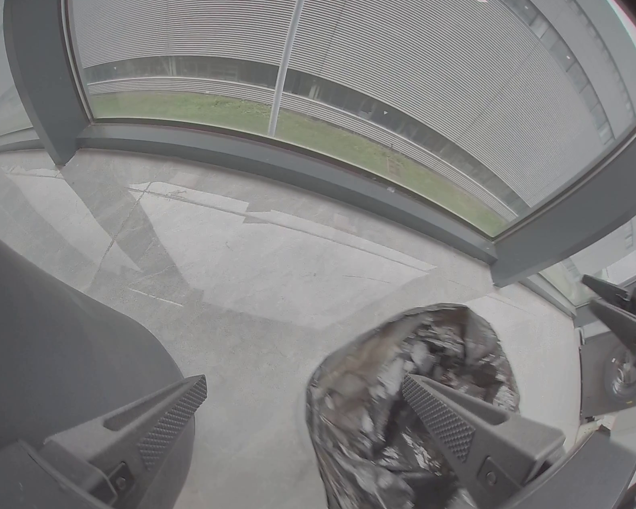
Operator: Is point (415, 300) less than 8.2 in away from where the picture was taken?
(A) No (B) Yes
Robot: A
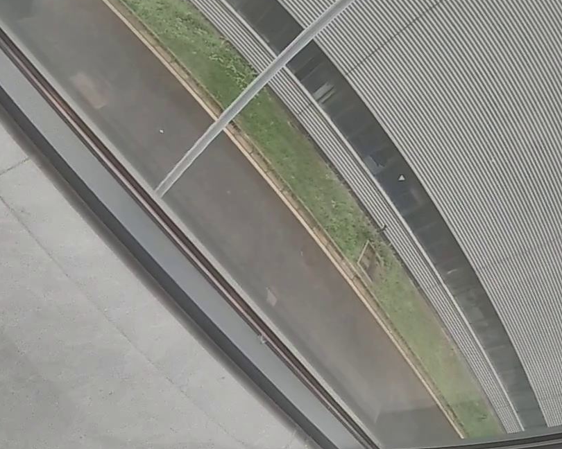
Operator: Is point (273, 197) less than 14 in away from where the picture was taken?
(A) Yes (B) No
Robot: B
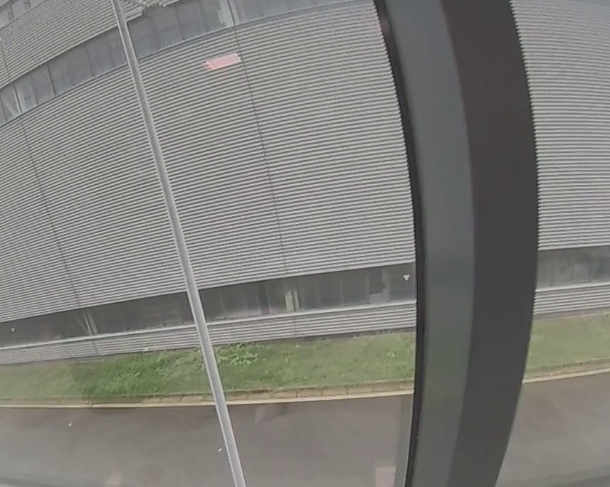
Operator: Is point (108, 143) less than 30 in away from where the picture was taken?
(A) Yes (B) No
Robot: A
